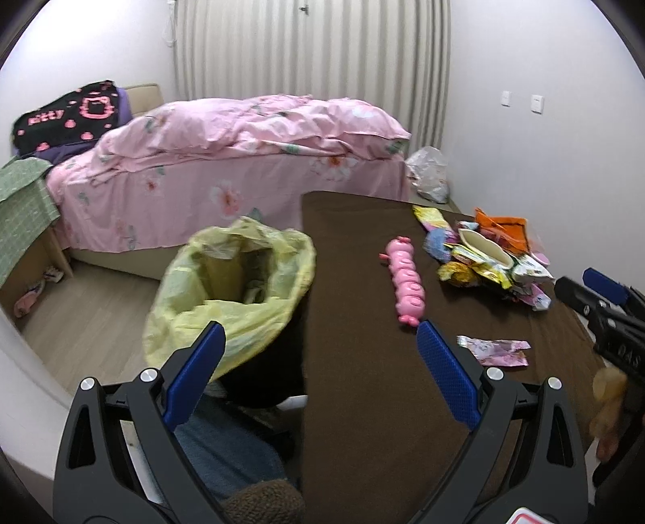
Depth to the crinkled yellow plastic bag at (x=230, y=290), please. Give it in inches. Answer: 15.9 inches
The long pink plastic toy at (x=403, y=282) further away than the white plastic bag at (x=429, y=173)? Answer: no
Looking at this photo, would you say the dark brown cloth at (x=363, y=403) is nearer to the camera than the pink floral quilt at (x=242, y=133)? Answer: yes
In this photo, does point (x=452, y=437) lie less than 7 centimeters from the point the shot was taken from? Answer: no
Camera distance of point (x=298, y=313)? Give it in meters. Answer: 0.293 meters
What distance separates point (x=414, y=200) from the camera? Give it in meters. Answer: 1.795 meters
